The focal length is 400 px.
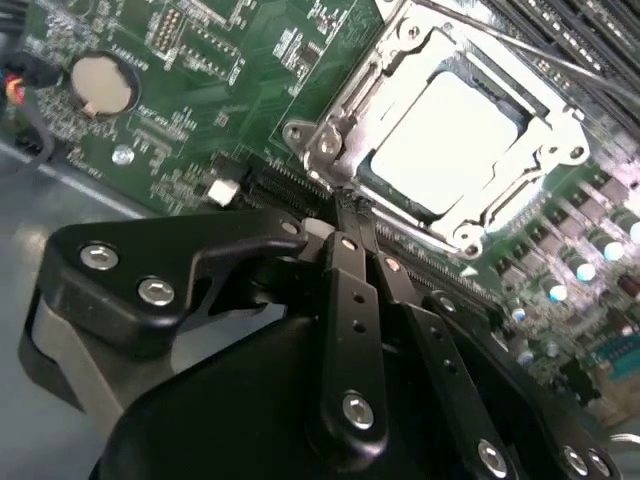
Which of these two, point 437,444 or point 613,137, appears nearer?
point 437,444

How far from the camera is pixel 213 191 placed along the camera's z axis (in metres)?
0.15

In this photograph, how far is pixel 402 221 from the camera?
16.9cm

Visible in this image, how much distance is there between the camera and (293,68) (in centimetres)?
13.9

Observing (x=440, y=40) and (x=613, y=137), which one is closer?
(x=440, y=40)

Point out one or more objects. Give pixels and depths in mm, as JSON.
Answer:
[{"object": "cpu", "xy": [446, 140], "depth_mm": 143}, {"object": "cover", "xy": [345, 120], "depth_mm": 143}]

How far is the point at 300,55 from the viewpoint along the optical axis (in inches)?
5.39

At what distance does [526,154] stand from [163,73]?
0.447ft

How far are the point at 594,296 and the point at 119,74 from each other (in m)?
0.23

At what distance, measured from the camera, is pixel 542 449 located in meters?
0.08

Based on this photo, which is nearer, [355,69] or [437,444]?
[437,444]

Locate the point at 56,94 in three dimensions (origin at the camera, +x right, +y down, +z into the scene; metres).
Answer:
(-0.097, -0.053, 0.145)

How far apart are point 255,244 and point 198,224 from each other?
0.01 m

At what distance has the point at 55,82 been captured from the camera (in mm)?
142

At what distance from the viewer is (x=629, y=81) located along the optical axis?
136mm

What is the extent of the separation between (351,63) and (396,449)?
12.0 centimetres

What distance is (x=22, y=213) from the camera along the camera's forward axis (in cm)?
13.7

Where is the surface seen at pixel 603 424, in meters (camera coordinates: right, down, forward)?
(0.146, 0.095, 0.201)
